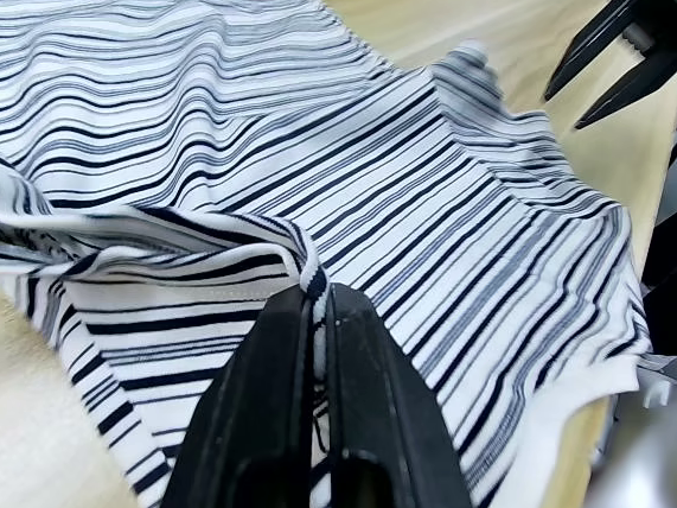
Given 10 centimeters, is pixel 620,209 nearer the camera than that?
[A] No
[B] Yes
A
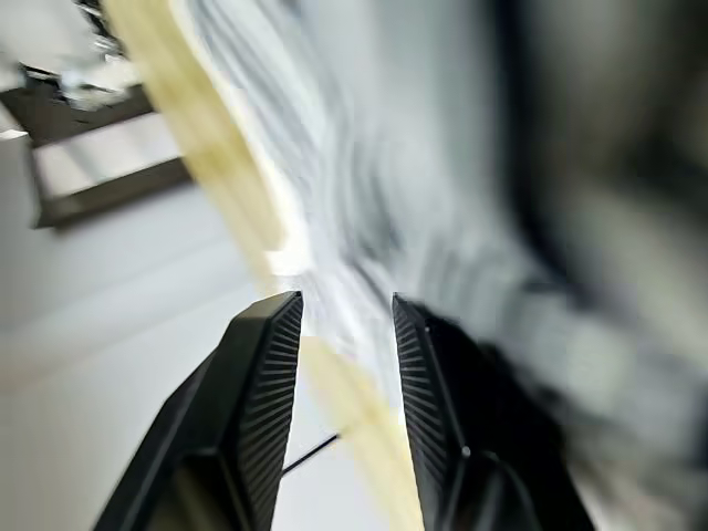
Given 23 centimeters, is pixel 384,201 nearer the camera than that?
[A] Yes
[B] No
A
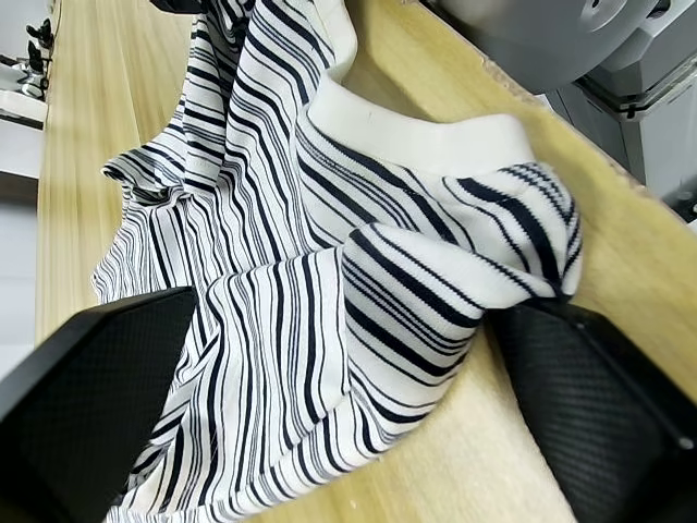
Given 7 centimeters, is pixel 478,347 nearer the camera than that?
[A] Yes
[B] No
B
